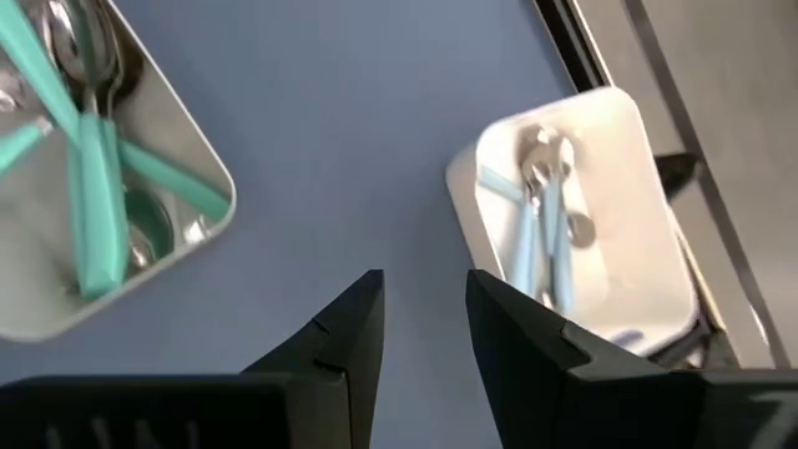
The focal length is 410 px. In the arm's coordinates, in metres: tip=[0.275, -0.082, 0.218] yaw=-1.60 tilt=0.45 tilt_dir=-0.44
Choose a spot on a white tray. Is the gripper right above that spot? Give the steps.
White tray: at (586, 213)
Spot straight below the gripper: (358, 261)
Offset right in the picture: about 0.212 m
Offset up in the picture: about 0.042 m
Picture right, in the arm's axes = (cos(yaw), sin(yaw)) = (cos(-1.60), sin(-1.60)) = (-0.029, -1.000)
Picture up, in the arm's axes = (-sin(yaw), cos(yaw)) = (1.000, -0.029)
Move = offset right * picture right + offset up * picture up = 0.212 * (-0.029, -1.000) + 0.042 * (1.000, -0.029) = (0.036, -0.213) m
Goal = tip + move = (0.275, -0.082) + (0.036, -0.213) = (0.311, -0.295) m
Length of the move = sqrt(0.036^2 + (-0.213)^2) = 0.216 m
Lined up (within 0.02 m)? 0.216 >= 0.02, so no
